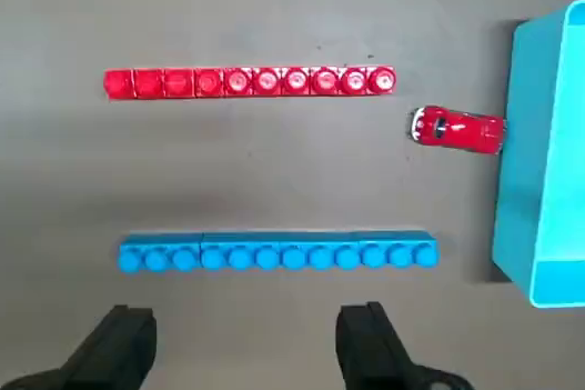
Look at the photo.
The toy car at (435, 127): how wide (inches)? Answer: 1.6 inches
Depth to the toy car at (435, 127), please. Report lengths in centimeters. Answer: 49.7 centimeters
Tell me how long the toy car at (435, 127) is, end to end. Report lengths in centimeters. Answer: 10.6 centimeters
